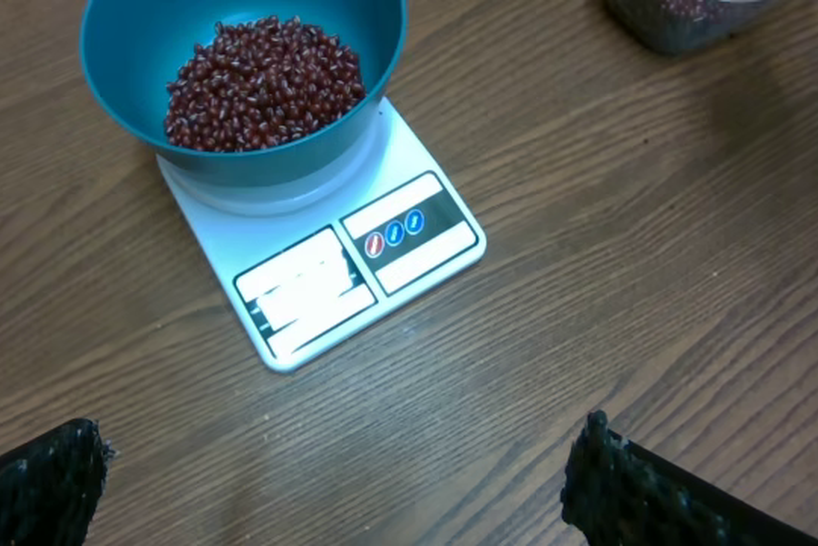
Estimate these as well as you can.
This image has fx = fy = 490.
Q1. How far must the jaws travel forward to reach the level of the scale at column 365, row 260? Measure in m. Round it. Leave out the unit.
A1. 0.20

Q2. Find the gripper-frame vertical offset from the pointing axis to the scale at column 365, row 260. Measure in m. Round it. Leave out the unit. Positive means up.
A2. -0.05

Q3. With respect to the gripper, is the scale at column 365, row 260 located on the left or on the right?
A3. right

